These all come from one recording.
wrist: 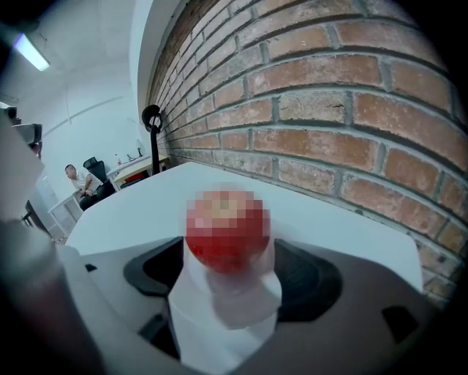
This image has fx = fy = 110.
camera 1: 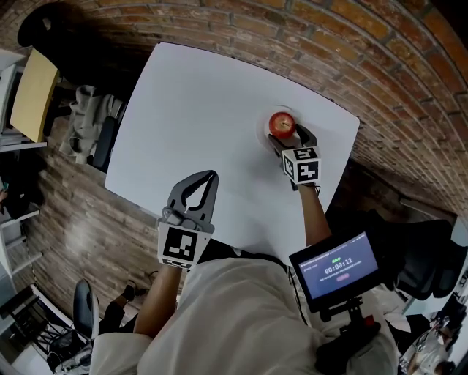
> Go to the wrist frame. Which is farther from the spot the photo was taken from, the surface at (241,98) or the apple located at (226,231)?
surface at (241,98)
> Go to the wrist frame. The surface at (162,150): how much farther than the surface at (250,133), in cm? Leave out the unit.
88.9
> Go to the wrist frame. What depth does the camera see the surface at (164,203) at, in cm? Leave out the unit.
25.1
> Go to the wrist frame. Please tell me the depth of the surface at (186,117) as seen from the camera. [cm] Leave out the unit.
42.1
